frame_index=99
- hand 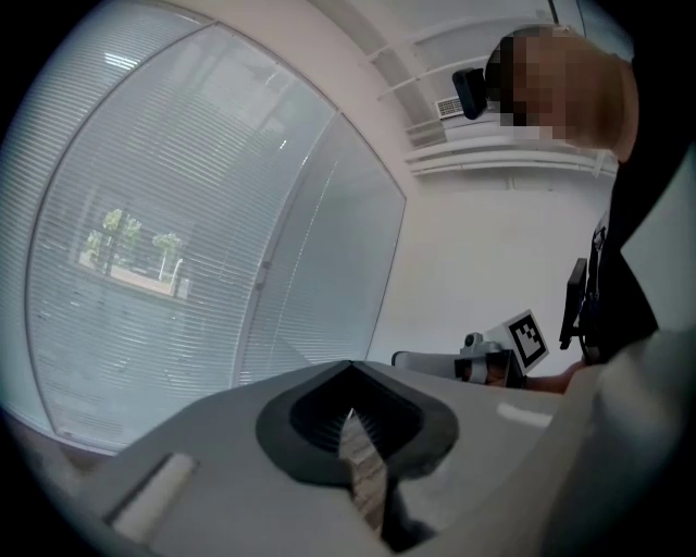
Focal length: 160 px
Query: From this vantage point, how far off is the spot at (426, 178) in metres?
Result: About 1.73 m
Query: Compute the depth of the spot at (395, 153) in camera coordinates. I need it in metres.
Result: About 1.42 m
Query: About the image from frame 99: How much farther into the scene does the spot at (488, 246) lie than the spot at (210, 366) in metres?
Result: About 0.63 m
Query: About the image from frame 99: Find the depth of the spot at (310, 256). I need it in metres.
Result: About 0.91 m
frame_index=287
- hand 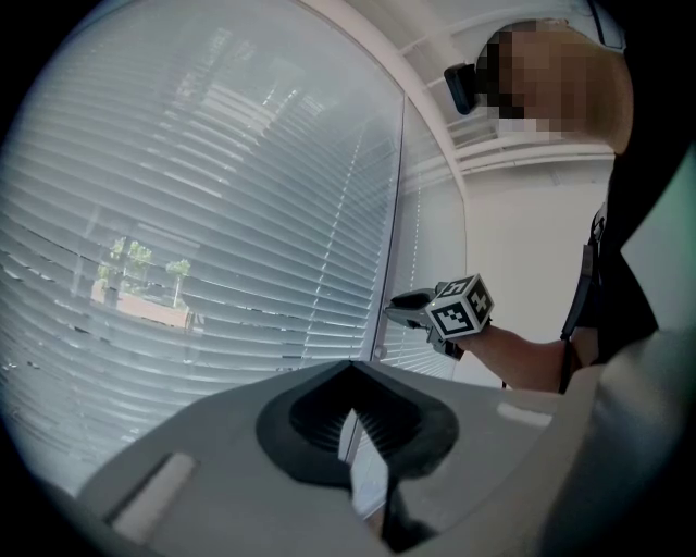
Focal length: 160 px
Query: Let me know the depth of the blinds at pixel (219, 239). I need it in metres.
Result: About 0.18 m
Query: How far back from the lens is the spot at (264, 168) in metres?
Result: About 0.22 m
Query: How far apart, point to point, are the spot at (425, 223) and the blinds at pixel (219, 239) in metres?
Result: About 0.70 m
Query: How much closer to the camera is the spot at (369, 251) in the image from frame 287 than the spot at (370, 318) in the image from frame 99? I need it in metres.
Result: 0.99 m
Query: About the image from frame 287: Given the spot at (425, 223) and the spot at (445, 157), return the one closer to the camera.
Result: The spot at (425, 223)
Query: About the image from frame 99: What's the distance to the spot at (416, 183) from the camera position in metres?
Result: About 1.77 m
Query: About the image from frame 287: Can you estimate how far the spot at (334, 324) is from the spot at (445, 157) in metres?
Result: About 1.52 m
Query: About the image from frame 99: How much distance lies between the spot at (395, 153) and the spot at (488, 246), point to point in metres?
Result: About 1.27 m
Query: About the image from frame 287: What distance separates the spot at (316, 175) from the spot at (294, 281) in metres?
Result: About 0.22 m
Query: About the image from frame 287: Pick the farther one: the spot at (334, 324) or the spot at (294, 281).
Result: The spot at (334, 324)
